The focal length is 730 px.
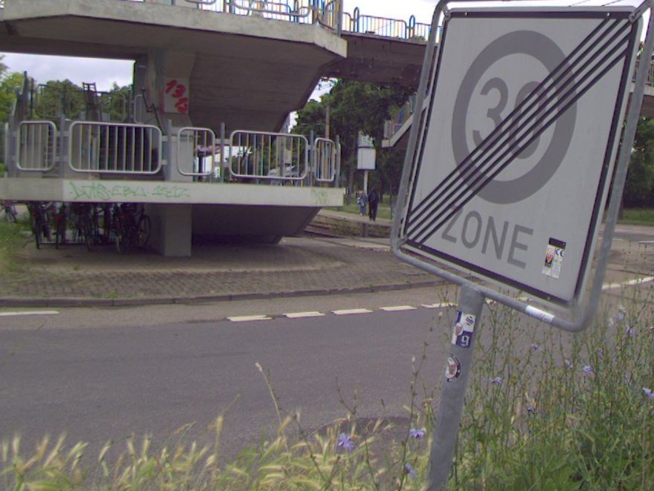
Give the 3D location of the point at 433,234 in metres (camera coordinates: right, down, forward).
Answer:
(0.36, -0.04, 2.43)

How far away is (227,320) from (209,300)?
5.28ft

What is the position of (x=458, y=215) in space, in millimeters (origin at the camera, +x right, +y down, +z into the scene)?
(431, -94, 2340)

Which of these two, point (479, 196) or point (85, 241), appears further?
point (85, 241)

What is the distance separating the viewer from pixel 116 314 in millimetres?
8759

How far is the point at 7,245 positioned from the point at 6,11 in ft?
14.3

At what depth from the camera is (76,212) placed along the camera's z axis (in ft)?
49.9

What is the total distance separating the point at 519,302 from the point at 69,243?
1005 centimetres

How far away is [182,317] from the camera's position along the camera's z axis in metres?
8.72

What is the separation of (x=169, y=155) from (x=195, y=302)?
12.1 feet

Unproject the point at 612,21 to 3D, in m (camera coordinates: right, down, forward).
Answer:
(0.77, -0.58, 1.87)

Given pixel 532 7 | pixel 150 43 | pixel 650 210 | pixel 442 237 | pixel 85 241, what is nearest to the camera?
pixel 532 7

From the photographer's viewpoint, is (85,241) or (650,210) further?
(650,210)

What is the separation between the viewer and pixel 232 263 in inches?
520

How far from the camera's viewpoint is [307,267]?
12982mm

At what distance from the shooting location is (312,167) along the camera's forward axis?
15.8 metres

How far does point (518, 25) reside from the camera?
2133 millimetres

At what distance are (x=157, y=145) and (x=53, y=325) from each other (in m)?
7.75

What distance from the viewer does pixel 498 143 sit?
2207 mm

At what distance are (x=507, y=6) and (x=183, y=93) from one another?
1391cm

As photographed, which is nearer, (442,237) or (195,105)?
(442,237)

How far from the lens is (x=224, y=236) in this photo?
18550 millimetres

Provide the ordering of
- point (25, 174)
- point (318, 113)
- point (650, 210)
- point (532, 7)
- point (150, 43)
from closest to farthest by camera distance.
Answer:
point (532, 7)
point (25, 174)
point (150, 43)
point (318, 113)
point (650, 210)
